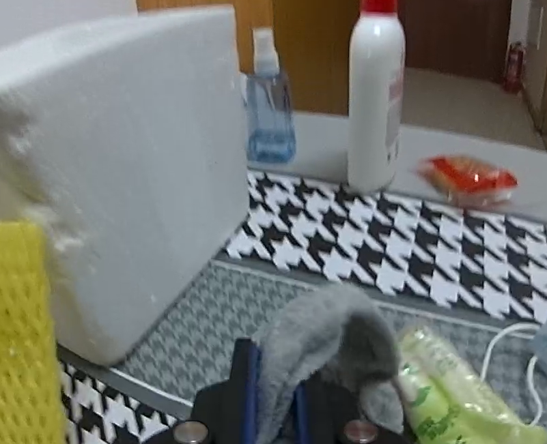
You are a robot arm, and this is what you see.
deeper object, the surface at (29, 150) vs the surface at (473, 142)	the surface at (473, 142)
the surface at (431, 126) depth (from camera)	238.2 centimetres
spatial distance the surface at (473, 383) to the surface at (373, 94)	22.0 centimetres
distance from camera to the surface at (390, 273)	26.7 centimetres
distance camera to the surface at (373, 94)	29.8 centimetres
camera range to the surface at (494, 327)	22.0 centimetres
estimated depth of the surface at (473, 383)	15.0 centimetres
